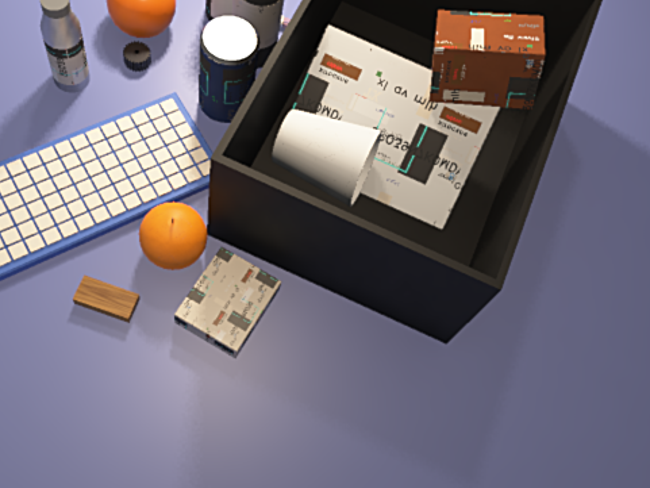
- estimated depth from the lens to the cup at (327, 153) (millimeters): 804
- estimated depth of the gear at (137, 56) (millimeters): 957
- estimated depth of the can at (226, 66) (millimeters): 855
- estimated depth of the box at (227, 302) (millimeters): 834
